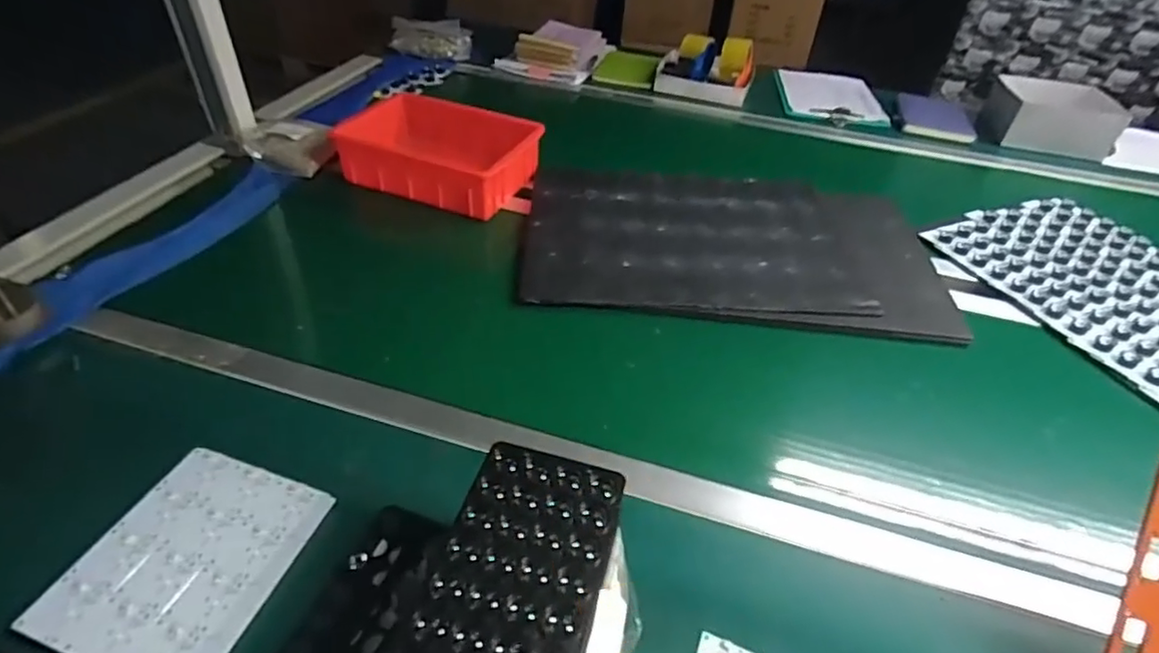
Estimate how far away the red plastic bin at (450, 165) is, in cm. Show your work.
Edge pixels: (332, 130), (533, 177)
Real size ~ 34.7 cm
Apparent size = sqrt((533 - 332)**2 + (177 - 130)**2) = 206 px
Focal length ~ 600 px
Distance from the camera = focal length * real size / apparent size = 600 * 34.7 / 206 = 101.1 cm
